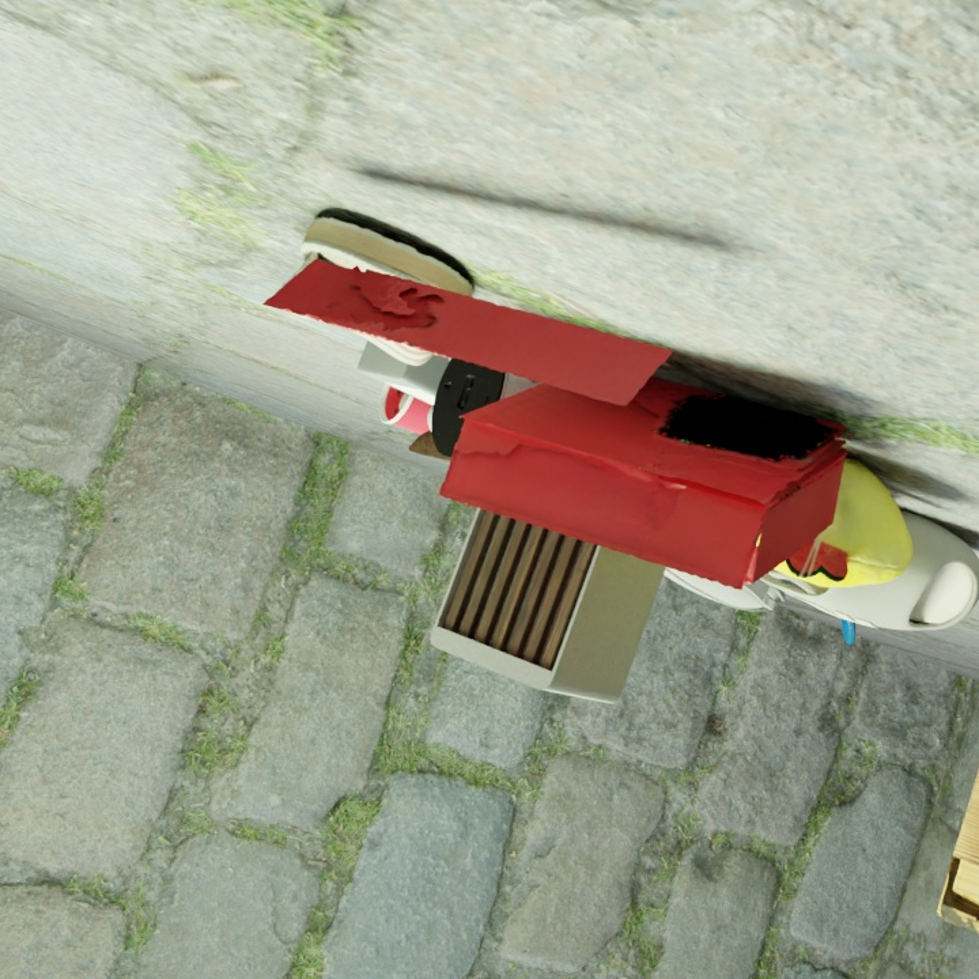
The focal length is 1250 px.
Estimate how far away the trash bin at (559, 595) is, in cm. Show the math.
Edges: (452, 576), (639, 643)
Physical size parallel to the image plane ≈ 15.8 cm
Apparent size = √((639 - 452)² + (643 - 576)²) = 199 px
Depth = focal length × physical size / apparent size = 1250 × 15.8 / 199 = 99.2 cm
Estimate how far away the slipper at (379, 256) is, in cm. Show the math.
Edges: (335, 208), (467, 296)
Physical size parallel to the image plane ≈ 10.3 cm
Apparent size = √((467 - 335)² + (296 - 208)²) = 159 px
Depth = focal length × physical size / apparent size = 1250 × 10.3 / 159 = 81.0 cm
